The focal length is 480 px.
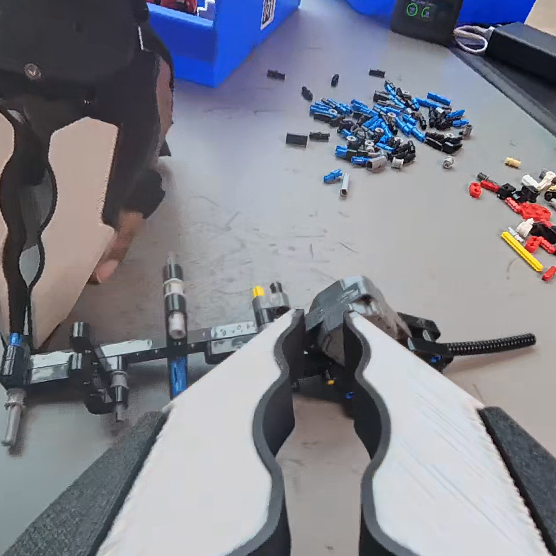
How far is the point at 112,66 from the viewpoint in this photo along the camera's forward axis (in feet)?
0.72

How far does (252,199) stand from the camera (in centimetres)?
33.7

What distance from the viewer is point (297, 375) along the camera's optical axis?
0.421ft

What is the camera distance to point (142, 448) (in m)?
0.09

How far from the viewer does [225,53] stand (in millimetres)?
445

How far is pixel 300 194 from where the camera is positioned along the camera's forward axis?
0.35m

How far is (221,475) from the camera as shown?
0.253ft

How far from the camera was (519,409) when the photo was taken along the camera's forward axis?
22.4 cm

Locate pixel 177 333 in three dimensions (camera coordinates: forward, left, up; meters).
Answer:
(0.201, 0.040, -0.026)

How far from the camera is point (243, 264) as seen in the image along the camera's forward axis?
0.942ft
